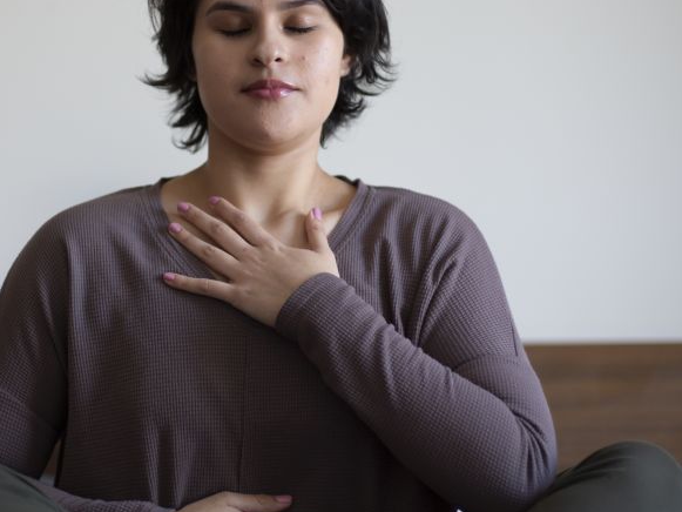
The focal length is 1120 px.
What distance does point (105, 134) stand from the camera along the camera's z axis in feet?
7.61

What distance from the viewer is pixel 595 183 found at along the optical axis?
248cm

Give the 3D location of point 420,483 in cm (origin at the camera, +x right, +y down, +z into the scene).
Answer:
(9, 25, 126)

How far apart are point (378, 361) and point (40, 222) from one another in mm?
1300

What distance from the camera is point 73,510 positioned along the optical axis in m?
1.15

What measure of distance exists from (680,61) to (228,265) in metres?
1.56

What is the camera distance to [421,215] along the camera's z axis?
4.58 feet

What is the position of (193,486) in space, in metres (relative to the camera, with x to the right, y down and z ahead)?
(-0.16, 0.26, 1.25)

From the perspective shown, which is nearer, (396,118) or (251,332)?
(251,332)

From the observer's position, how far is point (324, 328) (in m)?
1.20

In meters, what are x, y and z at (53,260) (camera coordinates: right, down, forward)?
(-0.34, 0.01, 1.31)

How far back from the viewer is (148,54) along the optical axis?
2.35 m

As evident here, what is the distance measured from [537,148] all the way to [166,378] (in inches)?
55.7

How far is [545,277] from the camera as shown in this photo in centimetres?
246

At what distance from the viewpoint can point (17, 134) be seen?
2.28 m

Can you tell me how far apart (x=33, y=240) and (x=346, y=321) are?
429 millimetres

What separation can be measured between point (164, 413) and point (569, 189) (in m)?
1.45

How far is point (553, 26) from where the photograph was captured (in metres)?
2.48

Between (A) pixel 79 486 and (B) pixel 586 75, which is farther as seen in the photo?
(B) pixel 586 75

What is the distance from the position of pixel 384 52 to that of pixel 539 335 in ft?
3.38

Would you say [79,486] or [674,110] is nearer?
[79,486]
